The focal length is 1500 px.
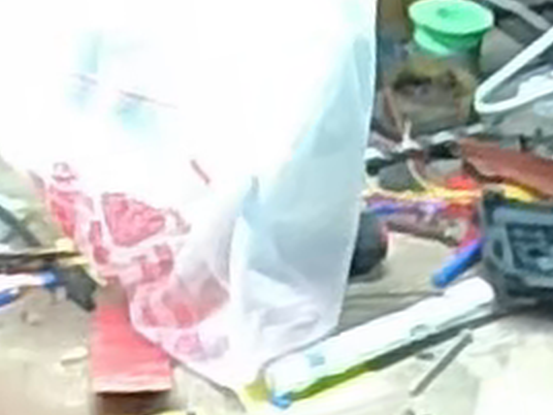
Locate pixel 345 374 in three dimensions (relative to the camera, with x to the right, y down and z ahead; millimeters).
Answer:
(32, 77, 693)

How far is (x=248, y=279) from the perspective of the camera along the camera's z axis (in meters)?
0.676

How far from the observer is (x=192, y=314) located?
707 millimetres

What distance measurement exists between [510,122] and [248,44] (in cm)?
30.1

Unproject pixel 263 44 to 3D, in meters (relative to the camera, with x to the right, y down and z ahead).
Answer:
(-0.006, -0.072, 0.668)

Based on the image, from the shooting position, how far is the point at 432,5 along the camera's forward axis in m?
0.959

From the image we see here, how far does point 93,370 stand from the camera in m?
0.692

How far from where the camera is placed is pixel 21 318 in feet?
2.398

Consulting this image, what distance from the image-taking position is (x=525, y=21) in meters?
1.177

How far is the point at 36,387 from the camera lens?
68.6cm

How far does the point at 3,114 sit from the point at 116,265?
8.8cm

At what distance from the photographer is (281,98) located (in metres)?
0.665

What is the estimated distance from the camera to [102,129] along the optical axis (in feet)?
2.236

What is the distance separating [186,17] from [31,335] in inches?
6.76

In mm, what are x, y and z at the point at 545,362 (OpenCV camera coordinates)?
(128, 74, 724)

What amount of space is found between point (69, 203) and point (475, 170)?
0.896ft
